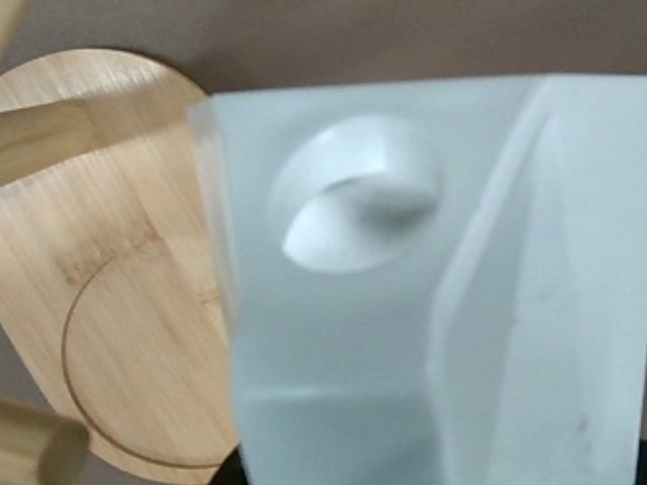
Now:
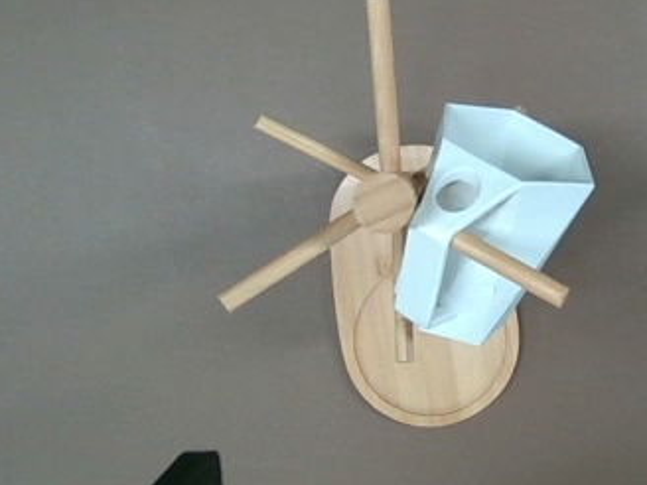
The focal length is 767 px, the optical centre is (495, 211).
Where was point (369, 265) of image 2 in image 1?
[49, 272]
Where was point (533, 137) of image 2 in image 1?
moved
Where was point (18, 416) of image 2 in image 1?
out of view
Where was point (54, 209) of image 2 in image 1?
out of view
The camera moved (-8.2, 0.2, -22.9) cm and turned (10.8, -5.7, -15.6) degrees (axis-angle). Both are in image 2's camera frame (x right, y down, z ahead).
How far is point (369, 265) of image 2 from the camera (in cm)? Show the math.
In image 1: (49, 272)
Lens distortion: small
With the camera's turn undone = (49, 272) rotated by (-10.8, 5.7, 15.6) degrees = (119, 303)
Disparity in x = 119 - 369 = -250 px
Pixels from centre = 119 - 495 = -376 px
Depth = (focal length * move right - pixels from centre * move ahead) / disparity = (767 * (-8.2) - (-376) * (-22.9)) / (-250) = (-6289.4 - 8610.4) / (-250) = -14899.8 / (-250) = 59.6 cm
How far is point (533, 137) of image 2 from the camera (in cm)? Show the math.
In image 1: it moved, so can't triangulate
Depth by eye: about 38.4 cm
